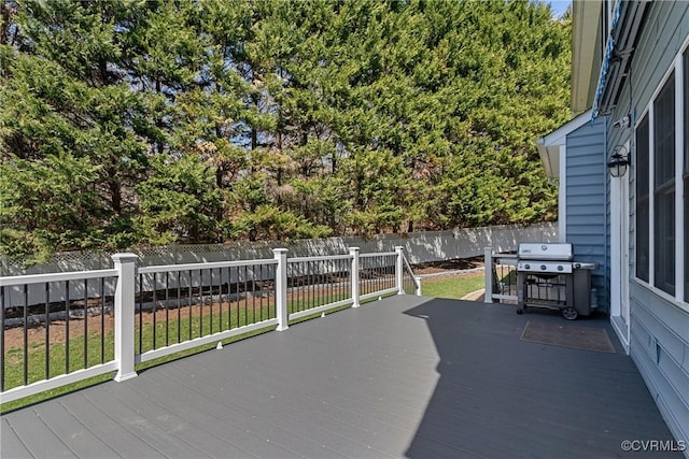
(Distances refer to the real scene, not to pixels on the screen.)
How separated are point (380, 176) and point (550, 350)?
24.3 ft

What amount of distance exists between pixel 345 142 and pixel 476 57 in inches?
253

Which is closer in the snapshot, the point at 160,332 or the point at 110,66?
the point at 160,332

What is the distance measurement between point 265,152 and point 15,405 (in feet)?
21.1

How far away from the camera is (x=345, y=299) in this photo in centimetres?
597

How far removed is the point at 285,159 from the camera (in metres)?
8.58

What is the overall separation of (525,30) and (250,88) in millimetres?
11861

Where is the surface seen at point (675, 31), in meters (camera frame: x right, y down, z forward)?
(1.76, -1.05, 1.89)

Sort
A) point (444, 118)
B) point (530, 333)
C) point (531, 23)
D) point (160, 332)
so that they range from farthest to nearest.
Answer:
1. point (531, 23)
2. point (444, 118)
3. point (160, 332)
4. point (530, 333)

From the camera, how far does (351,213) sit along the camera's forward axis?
10.0m

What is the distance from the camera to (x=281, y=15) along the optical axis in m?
8.60

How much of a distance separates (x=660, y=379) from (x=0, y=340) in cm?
425

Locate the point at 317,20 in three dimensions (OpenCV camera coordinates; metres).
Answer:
(-0.72, -5.51, 9.41)

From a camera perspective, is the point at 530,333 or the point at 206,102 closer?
the point at 530,333

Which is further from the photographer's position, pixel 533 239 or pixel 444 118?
pixel 533 239

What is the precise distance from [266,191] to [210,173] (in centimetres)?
151

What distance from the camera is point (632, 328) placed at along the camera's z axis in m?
3.21

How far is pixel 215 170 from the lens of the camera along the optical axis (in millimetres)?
7520

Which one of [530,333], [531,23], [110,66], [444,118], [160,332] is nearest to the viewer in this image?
[530,333]

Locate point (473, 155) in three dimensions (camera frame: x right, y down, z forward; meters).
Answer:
(4.43, -2.56, 12.30)

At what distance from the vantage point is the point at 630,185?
3.22m

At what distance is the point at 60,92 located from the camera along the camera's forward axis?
600 cm

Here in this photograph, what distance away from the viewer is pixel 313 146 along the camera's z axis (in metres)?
9.07
